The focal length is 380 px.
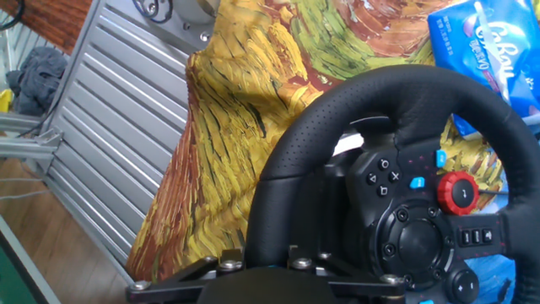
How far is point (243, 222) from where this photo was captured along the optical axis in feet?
1.876

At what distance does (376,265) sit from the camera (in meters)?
0.296

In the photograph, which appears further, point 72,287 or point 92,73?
point 72,287

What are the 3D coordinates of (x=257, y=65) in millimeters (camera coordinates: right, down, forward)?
(-22, -123, 566)

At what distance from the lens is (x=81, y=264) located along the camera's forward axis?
2114 millimetres

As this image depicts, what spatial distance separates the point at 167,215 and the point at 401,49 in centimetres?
45.2

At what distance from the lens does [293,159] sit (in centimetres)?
26.3

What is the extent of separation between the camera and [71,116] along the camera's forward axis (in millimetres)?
805

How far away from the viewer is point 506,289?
0.411 m

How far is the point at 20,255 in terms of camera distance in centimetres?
115.0

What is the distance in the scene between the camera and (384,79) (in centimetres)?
28.6

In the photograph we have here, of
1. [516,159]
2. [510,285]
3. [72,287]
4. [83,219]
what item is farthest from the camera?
[72,287]

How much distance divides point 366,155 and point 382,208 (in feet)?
0.142

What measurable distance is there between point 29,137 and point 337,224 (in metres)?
0.798

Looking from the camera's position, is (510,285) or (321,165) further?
(510,285)

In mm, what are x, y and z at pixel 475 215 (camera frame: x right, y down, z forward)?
(172, 57, 325)

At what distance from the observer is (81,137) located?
30.94 inches

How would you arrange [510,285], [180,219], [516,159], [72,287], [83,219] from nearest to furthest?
1. [516,159]
2. [510,285]
3. [180,219]
4. [83,219]
5. [72,287]

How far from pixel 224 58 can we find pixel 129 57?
0.849 feet

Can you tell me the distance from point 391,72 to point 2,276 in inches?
49.82

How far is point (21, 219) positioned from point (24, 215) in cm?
3.5

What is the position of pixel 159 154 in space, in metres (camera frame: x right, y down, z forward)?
(-0.202, 0.012, 0.685)

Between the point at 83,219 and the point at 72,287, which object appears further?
the point at 72,287
